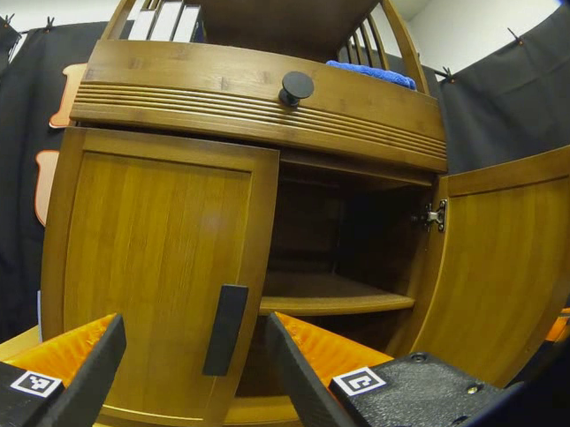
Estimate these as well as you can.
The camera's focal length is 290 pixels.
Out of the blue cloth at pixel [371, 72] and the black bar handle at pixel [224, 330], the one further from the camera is the blue cloth.
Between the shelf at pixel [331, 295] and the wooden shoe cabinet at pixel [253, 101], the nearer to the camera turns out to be the wooden shoe cabinet.
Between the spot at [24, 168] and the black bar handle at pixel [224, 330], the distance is 97 cm.
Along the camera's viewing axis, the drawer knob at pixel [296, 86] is 31 cm out.
